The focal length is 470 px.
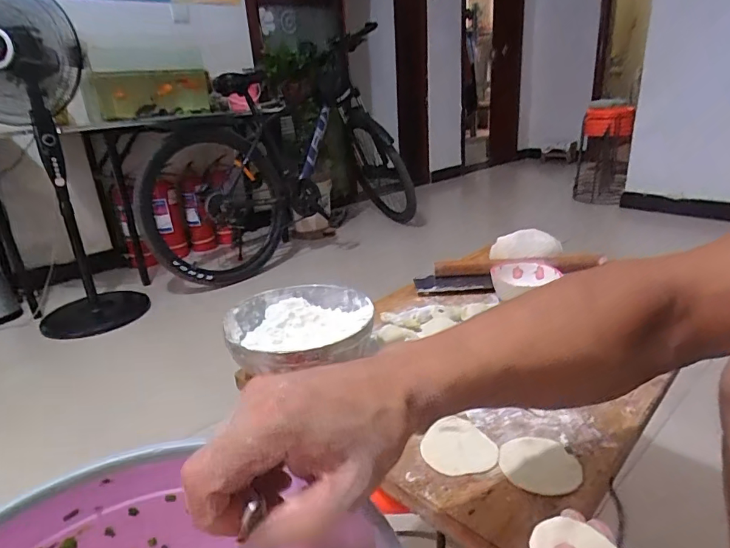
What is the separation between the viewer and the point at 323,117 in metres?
2.187

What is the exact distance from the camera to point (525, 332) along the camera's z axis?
0.307m

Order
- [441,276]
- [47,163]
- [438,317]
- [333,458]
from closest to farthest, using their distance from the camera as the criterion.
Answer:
[333,458]
[438,317]
[441,276]
[47,163]

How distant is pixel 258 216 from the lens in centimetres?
227.5

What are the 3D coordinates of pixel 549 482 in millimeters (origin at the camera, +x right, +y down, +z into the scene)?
(152, 171, 388)

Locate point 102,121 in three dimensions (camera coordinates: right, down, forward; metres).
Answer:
(-1.206, -0.700, 2.167)

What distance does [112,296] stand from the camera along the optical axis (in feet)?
6.611

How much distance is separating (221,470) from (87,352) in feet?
6.069

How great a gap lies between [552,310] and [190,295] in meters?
1.936

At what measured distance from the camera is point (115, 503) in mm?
333

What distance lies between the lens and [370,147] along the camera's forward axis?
7.635ft

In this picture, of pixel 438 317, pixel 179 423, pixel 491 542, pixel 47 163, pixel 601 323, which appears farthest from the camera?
pixel 47 163

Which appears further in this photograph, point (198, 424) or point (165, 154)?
point (165, 154)

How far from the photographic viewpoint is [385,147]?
2642 millimetres

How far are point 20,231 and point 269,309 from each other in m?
2.112

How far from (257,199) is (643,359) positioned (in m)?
1.971

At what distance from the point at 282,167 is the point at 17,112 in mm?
1020

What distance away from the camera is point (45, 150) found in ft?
5.662

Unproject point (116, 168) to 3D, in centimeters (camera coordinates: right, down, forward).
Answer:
(-125.3, -53.1, 237.4)

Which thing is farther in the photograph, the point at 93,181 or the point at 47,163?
the point at 93,181

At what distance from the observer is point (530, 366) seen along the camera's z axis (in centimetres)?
29.6

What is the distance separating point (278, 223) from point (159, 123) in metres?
0.693

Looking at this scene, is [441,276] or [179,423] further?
[179,423]
